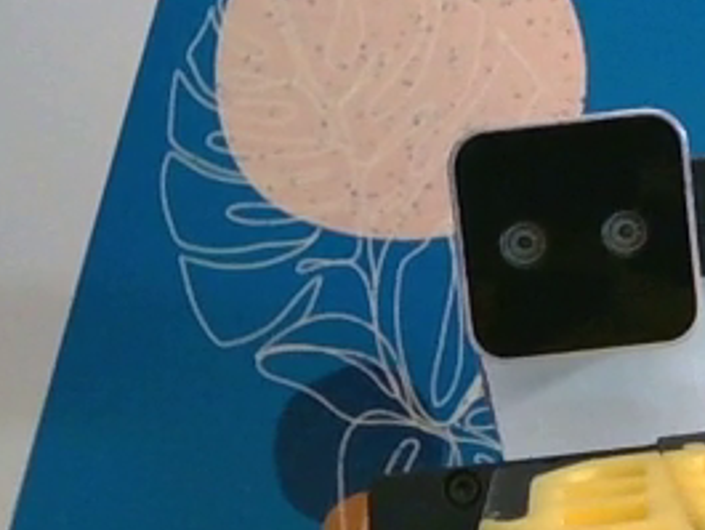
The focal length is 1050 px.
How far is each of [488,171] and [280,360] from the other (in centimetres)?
52.3

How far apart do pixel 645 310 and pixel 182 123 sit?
1.824 feet

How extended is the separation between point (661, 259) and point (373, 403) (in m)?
0.514

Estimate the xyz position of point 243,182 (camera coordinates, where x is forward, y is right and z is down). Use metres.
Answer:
(0.697, -0.067, -0.053)

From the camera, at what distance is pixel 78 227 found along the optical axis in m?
0.715

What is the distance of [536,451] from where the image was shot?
0.615ft

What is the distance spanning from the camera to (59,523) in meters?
0.719

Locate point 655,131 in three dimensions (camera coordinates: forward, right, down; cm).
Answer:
(17.6, 5.3, -2.3)

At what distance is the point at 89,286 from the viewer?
0.715m

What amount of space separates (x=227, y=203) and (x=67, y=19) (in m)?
0.157

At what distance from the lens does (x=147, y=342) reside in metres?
0.708

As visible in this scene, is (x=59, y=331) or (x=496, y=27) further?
(x=59, y=331)

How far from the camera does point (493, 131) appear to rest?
7.08 inches

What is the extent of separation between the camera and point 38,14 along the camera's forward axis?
71.8 cm

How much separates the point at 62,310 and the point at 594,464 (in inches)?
23.89

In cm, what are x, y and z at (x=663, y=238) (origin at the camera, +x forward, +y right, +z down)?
(17.8, 5.5, -0.5)

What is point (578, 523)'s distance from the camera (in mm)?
127

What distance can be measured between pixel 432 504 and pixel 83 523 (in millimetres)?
584

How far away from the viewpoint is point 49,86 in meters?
0.718
